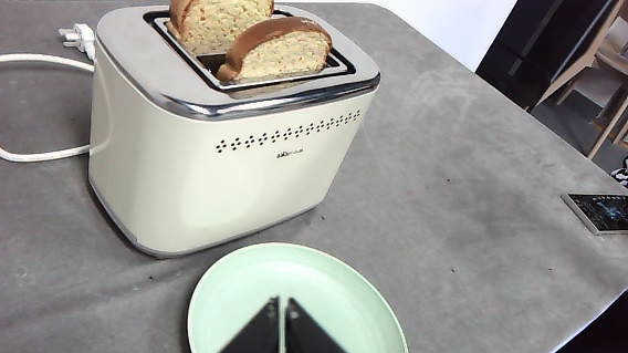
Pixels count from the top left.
- Point to any bread.
- column 219, row 11
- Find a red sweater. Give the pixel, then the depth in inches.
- Can't see any red sweater.
